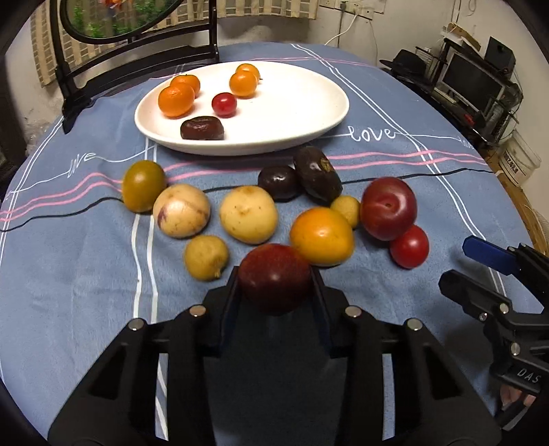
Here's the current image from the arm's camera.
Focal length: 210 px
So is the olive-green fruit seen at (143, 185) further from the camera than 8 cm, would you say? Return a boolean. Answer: True
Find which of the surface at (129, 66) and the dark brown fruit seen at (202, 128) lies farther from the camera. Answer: Comparing how far the surface at (129, 66) and the dark brown fruit seen at (202, 128) are from the camera, the farther is the surface at (129, 66).
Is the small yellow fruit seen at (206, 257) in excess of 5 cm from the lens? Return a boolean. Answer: True
